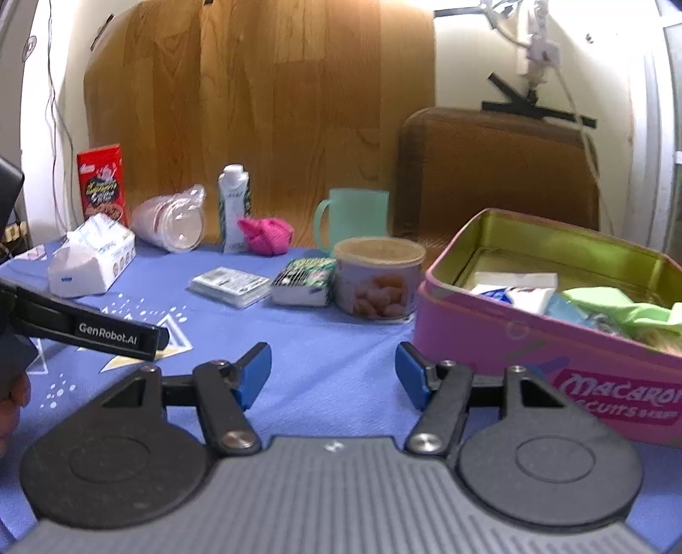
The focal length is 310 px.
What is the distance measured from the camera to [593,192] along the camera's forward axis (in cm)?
38.3

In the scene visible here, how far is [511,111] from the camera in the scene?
0.394 metres

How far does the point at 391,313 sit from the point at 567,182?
0.388m

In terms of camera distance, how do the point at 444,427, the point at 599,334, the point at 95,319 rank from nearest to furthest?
the point at 444,427, the point at 599,334, the point at 95,319

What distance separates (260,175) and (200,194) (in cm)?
11.1

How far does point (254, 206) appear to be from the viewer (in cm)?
54.5

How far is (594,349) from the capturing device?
0.391 feet

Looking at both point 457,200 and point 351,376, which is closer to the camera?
point 351,376

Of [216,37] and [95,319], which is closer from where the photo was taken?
[95,319]

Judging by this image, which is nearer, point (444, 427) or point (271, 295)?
point (444, 427)

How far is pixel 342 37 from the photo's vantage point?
40.4cm

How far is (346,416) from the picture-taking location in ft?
0.548

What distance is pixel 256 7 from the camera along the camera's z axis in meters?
0.399

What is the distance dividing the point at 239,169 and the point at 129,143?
341 millimetres

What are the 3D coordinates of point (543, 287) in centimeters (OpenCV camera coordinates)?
(16.6, 1.2, 20.9)

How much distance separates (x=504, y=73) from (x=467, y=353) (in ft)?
1.516

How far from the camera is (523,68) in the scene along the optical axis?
34.4 cm

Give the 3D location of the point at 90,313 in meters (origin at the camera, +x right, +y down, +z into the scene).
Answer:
(-0.132, 0.022, 0.137)

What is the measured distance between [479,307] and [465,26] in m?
0.482

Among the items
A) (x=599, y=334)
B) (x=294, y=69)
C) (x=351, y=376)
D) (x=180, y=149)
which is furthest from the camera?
(x=180, y=149)

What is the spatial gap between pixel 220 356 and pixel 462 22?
56.5 cm

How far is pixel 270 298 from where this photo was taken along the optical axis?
30.9cm

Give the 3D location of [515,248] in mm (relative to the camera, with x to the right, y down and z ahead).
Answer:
(261, -35, 397)
